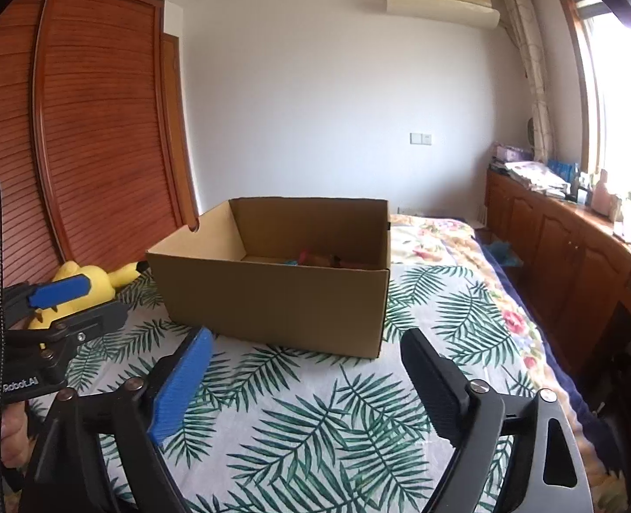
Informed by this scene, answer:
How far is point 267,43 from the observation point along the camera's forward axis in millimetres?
1607

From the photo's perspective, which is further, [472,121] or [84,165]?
[472,121]

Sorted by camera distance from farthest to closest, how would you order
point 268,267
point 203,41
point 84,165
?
point 203,41 > point 84,165 > point 268,267

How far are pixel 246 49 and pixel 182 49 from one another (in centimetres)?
66.1

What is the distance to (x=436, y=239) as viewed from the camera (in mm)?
1160

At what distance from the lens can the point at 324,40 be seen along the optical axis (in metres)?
1.548

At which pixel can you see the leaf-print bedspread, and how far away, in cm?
(313,425), 22.3 cm

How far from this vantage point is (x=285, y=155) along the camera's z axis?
6.689 ft

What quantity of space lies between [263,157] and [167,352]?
2.014 meters

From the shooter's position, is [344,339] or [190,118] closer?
[344,339]

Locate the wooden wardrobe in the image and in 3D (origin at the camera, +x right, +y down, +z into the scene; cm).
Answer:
(95, 140), at (-82.4, -43.7, 68.9)

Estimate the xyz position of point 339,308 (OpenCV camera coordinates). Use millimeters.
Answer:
(24, 52, 267)

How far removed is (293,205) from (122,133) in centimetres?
94.3

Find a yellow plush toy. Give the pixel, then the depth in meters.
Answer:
(100, 283), 0.606 meters

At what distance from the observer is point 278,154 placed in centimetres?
204.4

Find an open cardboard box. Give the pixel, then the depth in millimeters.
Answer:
(270, 298), 282 millimeters

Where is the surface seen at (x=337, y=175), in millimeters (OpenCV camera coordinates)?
(177, -636, 2059)

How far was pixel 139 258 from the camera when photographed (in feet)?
3.316

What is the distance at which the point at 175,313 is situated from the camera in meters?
0.350

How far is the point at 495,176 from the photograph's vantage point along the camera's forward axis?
164.7 centimetres

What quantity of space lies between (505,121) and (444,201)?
0.905m
